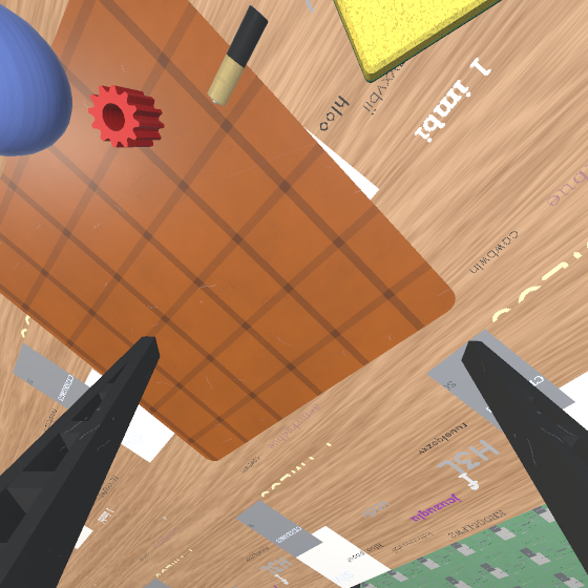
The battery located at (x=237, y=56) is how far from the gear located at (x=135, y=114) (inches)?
around 2.4 inches

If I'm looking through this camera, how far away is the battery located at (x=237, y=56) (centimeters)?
around 16.1 centimeters

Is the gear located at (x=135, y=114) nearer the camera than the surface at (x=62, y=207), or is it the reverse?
the gear located at (x=135, y=114)

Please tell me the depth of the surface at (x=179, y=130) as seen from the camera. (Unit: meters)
around 0.191 meters

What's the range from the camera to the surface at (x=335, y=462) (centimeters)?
around 28.2 centimeters

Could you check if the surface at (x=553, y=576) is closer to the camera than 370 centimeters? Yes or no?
yes

